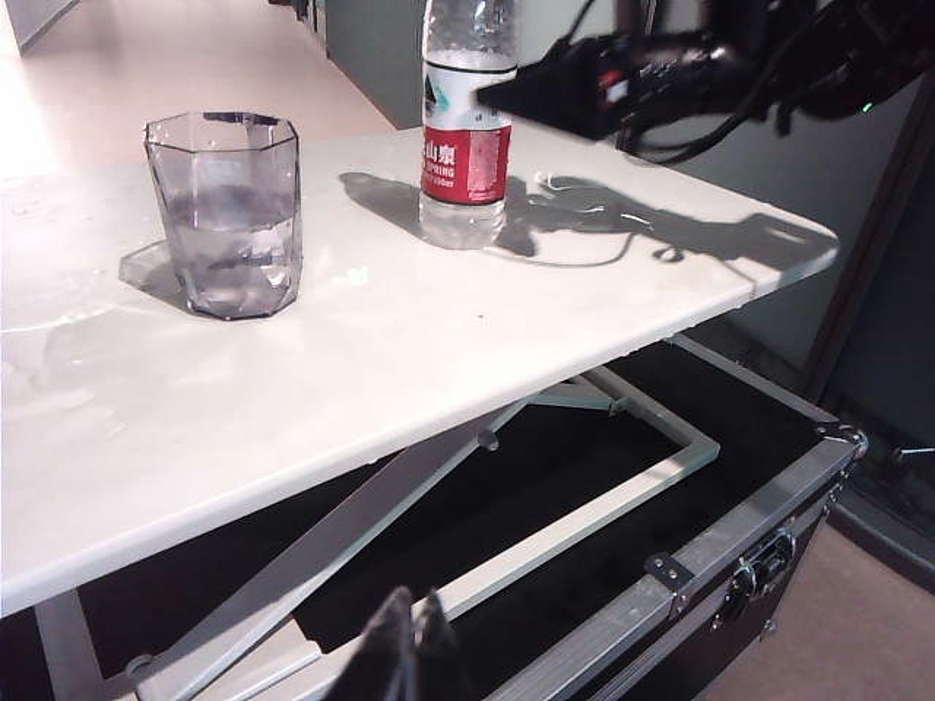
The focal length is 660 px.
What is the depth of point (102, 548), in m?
0.257
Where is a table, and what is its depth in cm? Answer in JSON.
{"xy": [440, 336], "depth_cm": 40.3}
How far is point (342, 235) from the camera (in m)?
0.518
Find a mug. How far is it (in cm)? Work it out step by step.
Pixel: (224, 212)
Edge pixels: (219, 112), (230, 319)
Span in pixels = sqrt((230 - 219)^2 + (319 - 112)^2) = 207 px
Physical span: about 12.2 cm
Depth = focal length * physical span / span in pixels = 660 * 12.2 / 207 = 38.9 cm
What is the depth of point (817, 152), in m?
1.147
